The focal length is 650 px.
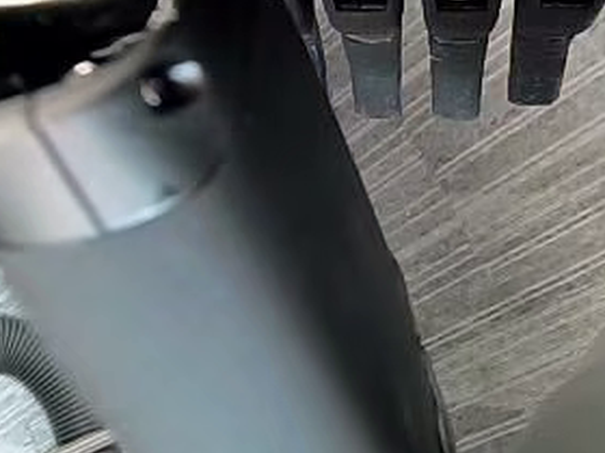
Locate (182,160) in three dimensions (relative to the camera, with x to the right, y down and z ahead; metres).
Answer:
(-0.009, -0.005, 0.048)

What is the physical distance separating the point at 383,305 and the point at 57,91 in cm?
3.7

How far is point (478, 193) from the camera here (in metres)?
0.694

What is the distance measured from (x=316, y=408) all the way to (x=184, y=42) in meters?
0.035

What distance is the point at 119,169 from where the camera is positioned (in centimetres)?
4.7

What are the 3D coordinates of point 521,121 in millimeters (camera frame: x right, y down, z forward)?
(225, -108, 648)

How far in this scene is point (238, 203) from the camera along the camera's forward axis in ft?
0.170

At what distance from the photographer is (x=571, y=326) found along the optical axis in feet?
2.151

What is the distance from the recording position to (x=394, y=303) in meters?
0.072

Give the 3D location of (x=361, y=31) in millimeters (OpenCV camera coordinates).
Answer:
(12, -43, 141)

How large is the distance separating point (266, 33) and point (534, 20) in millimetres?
89

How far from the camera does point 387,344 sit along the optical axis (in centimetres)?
6.8

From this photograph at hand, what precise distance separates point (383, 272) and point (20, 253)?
0.110 ft

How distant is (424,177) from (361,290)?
0.684 m

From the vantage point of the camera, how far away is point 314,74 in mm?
65

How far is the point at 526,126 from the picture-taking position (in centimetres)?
64.5

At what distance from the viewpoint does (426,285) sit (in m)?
0.758
